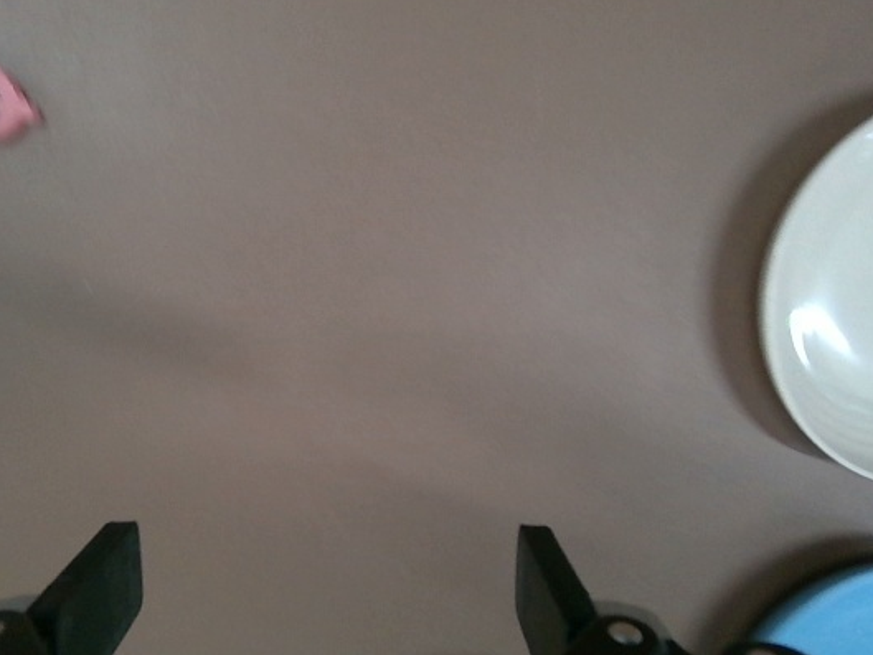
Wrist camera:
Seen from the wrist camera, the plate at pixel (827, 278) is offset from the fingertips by 24.3 cm to the right.
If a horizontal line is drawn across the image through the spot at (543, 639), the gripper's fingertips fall above it.
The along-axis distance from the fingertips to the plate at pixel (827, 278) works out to 16.4 cm.
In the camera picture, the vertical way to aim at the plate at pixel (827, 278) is up.
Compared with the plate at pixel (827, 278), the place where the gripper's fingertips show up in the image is lower.
